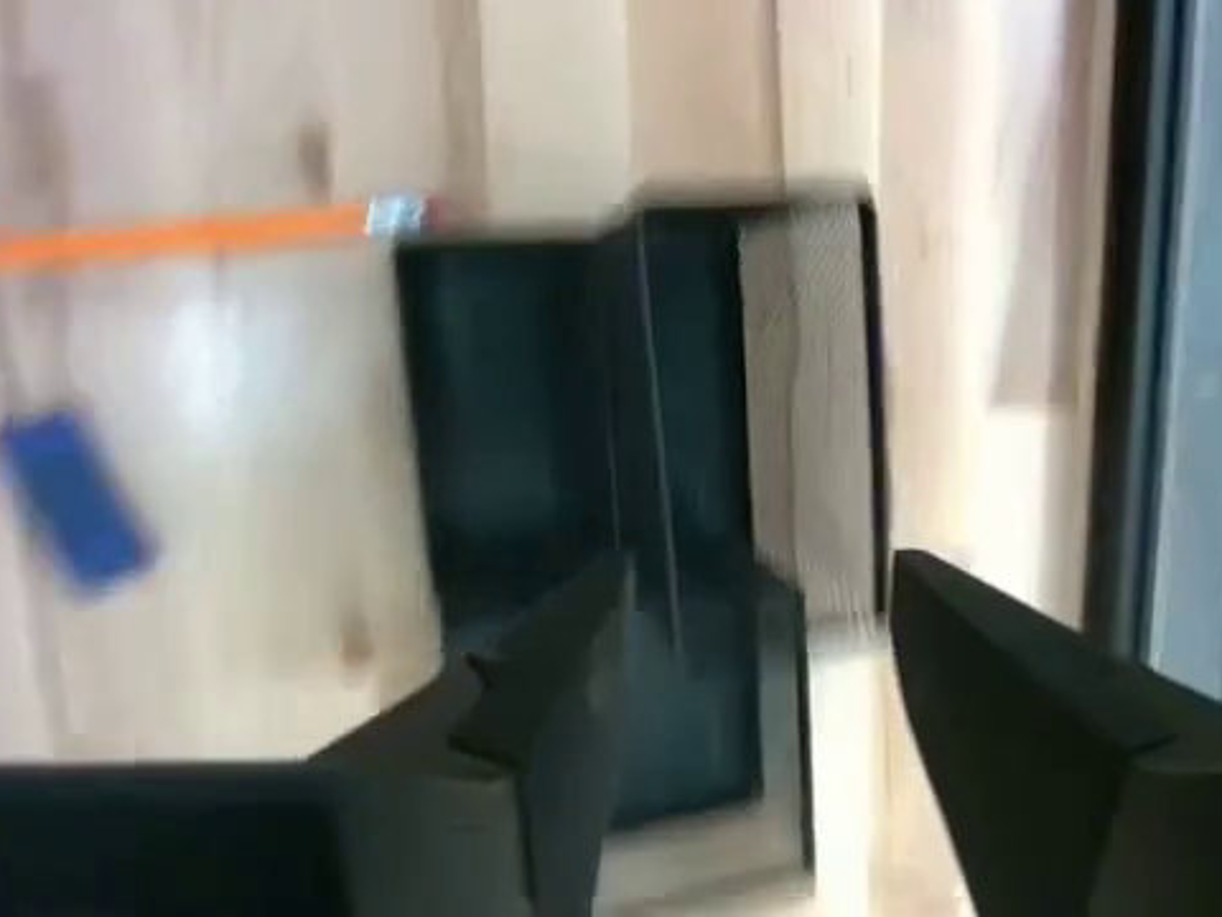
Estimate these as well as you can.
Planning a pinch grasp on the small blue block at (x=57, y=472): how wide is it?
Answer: About 2.5 cm.
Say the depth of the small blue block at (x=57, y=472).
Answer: About 23.9 cm.
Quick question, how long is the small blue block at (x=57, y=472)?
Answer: About 5.2 cm.
